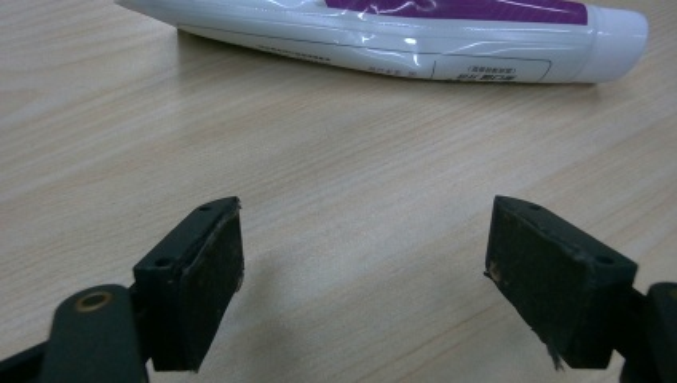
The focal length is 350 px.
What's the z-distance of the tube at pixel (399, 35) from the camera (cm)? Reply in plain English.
The tube at pixel (399, 35) appears at a camera distance of 14.2 centimetres.

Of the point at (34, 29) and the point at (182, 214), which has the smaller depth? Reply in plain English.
For the point at (34, 29) versus the point at (182, 214), closer to the camera is the point at (182, 214).

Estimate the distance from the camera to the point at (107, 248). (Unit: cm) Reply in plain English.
The point at (107, 248) appears at a camera distance of 11.9 centimetres.

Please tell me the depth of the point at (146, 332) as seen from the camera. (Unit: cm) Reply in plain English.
The depth of the point at (146, 332) is 6.3 centimetres.

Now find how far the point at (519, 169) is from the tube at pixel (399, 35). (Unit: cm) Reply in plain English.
distance from the tube at pixel (399, 35) to the point at (519, 169) is roughly 7.2 centimetres

